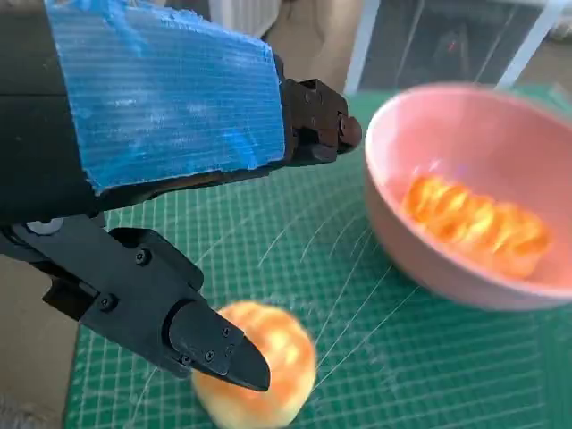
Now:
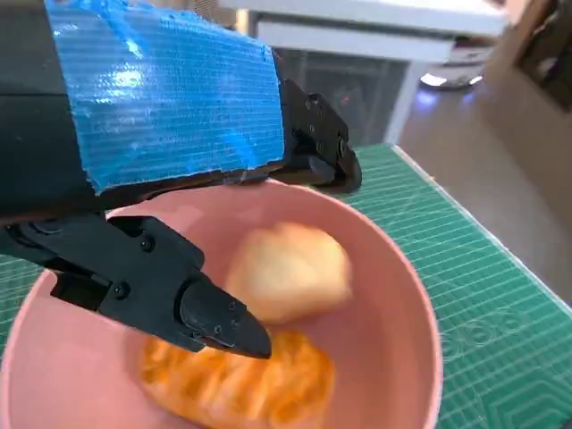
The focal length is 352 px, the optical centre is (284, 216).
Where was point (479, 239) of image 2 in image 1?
out of view
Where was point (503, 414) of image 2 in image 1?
out of view
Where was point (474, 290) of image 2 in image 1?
out of view
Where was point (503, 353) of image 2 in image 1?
out of view
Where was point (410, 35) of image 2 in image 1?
out of view
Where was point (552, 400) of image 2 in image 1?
out of view
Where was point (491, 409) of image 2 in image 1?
out of view
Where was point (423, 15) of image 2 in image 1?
out of view
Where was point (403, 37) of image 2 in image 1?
out of view
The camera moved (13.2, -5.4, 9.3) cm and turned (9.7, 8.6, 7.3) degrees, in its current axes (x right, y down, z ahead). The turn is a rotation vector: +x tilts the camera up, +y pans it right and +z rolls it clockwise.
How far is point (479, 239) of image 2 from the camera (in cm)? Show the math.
Match in image 1: out of view, so can't triangulate
Depth ≈ 35.9 cm
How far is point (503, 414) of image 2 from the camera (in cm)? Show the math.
Match in image 1: out of view, so can't triangulate
Depth ≈ 23.7 cm
